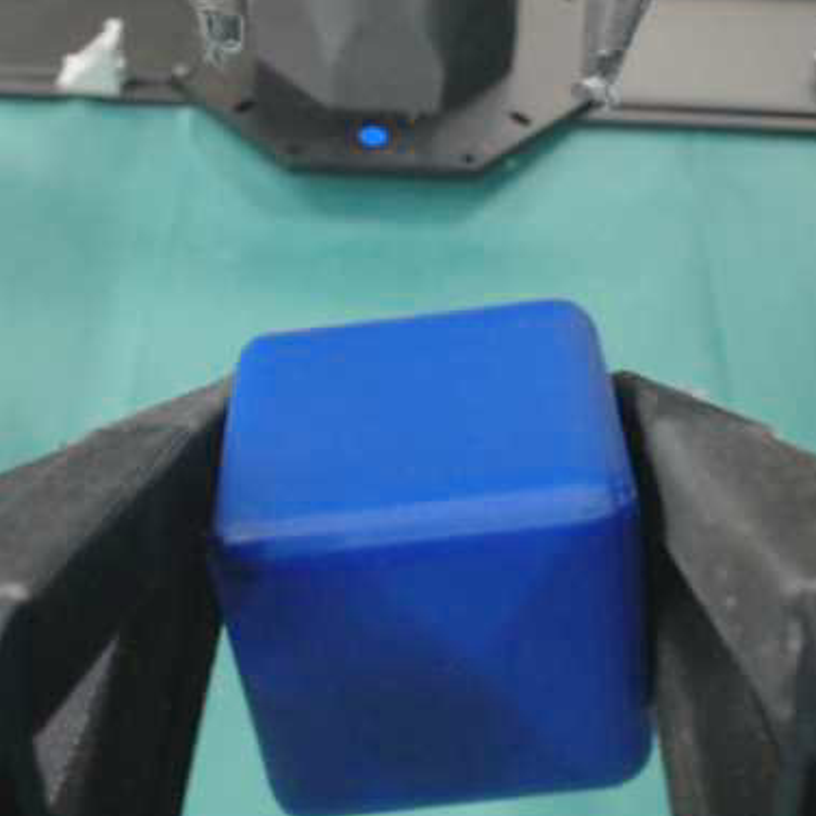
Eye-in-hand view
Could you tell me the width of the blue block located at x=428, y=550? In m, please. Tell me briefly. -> In reality, the blue block located at x=428, y=550 is 0.039m wide.
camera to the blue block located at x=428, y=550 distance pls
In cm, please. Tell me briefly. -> The blue block located at x=428, y=550 is at a depth of 12.9cm.
